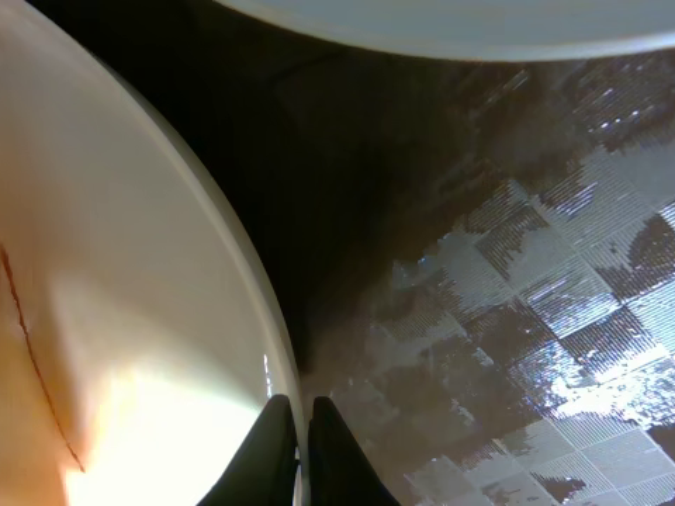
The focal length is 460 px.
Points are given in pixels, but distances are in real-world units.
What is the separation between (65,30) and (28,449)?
9.8cm

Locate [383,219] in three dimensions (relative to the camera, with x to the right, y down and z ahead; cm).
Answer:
(0.9, -0.6, 8.9)

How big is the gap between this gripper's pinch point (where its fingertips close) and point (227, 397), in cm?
1.7

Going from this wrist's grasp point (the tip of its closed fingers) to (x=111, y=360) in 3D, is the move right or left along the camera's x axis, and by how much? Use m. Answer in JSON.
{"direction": "left", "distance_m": 0.045}

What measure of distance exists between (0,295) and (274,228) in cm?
7.2

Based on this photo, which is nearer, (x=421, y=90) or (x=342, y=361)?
(x=421, y=90)

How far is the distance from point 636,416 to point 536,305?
0.030 metres

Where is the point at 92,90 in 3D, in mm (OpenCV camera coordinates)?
(-46, -30, 81)

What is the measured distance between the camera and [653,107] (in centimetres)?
7.2

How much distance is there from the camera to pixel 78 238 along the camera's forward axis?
0.094 m

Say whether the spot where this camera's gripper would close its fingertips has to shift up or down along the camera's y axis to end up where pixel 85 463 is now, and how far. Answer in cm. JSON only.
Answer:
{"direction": "down", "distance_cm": 2.2}

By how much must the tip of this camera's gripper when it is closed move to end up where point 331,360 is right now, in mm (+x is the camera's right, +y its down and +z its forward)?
(7, -10, 10)

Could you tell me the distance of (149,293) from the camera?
94 millimetres

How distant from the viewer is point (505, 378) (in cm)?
9.6

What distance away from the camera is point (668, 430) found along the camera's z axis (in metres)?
0.093

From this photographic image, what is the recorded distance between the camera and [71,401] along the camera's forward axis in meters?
0.110

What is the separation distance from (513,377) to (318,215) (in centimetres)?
5.2

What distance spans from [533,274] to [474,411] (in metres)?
0.034

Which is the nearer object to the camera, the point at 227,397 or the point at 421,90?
the point at 421,90

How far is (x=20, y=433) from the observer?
105 mm

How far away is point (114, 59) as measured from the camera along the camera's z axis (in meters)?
0.083

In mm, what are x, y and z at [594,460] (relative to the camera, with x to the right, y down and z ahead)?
(53, 43, 99)

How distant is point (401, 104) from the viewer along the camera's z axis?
0.080 m

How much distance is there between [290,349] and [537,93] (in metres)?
0.066

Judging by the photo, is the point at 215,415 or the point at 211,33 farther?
the point at 215,415
